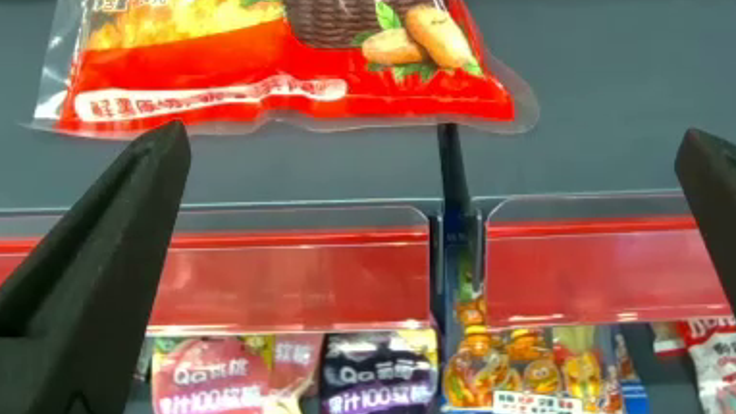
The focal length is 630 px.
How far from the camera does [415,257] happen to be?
215mm

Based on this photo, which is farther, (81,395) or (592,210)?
(592,210)

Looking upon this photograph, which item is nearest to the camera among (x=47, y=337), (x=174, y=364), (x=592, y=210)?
(x=47, y=337)

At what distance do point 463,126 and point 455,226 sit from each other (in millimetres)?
40

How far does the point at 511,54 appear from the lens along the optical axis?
0.265 metres

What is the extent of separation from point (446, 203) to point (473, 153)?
0.82 inches

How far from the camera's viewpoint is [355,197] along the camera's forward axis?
0.220 meters

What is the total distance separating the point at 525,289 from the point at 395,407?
0.357m

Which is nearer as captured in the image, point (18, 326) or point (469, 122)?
point (18, 326)

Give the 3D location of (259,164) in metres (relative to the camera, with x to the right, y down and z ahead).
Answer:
(-0.039, -0.015, 0.231)

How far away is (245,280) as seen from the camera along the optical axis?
0.722 feet

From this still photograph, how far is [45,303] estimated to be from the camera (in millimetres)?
87

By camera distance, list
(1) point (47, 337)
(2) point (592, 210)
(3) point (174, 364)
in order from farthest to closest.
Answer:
(3) point (174, 364) > (2) point (592, 210) > (1) point (47, 337)

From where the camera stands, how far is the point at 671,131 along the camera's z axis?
232mm

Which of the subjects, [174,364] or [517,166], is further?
[174,364]

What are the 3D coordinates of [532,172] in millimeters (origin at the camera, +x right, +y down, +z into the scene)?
(59, -12, 222)

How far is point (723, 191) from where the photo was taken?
110 mm

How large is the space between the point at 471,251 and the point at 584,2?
145mm

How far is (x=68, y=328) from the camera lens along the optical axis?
0.082 m

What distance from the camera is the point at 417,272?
0.714ft

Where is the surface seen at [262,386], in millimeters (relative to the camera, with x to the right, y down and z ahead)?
(-89, 154, 560)

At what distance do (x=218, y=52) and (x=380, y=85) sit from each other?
6.1 cm

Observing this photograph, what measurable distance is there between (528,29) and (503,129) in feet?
0.223
